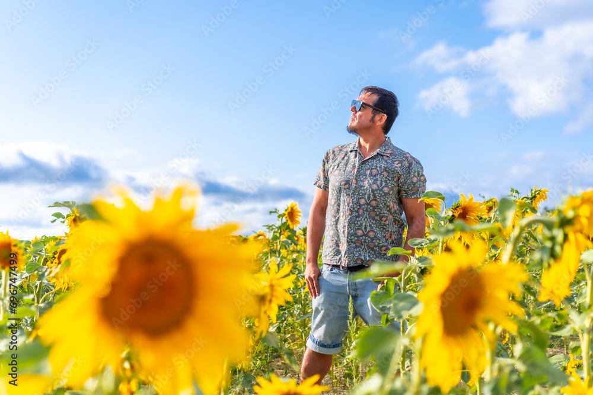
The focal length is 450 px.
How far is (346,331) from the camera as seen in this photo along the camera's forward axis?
2.92m

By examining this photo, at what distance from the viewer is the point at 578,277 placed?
4.47 feet

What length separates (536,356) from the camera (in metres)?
0.76

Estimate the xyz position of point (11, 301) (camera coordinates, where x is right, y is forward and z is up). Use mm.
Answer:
(-805, 1260, -295)

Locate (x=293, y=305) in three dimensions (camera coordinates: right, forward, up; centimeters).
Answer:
(-3, 418, -101)

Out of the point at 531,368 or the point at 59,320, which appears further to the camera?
the point at 531,368

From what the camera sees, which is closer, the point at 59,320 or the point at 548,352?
the point at 59,320

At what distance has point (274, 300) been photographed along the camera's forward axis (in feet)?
4.04

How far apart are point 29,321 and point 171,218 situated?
142 cm

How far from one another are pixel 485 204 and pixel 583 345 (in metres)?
1.39

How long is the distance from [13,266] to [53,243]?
30 cm

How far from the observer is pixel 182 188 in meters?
0.67

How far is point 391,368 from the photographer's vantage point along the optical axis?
0.70 m

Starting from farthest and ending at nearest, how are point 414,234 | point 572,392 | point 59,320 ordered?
point 414,234
point 572,392
point 59,320

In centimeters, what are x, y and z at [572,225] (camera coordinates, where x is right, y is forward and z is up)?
(50, 81, -5)

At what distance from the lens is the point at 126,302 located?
66 centimetres

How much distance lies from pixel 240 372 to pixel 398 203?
1423mm

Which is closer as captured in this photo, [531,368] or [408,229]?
[531,368]

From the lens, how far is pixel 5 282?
4.66 feet

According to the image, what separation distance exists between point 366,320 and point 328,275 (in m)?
0.38

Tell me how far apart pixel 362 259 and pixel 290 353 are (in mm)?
1902

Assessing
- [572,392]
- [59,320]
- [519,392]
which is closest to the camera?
[59,320]

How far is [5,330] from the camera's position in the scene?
39.8 inches
